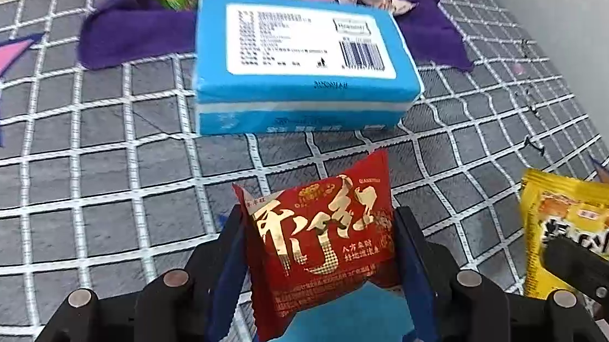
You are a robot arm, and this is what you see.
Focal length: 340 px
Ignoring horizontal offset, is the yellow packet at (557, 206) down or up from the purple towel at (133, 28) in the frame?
down
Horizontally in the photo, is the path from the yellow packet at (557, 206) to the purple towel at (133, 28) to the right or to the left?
left
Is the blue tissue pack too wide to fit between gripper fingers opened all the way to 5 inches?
no
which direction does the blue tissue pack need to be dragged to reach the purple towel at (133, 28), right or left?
left
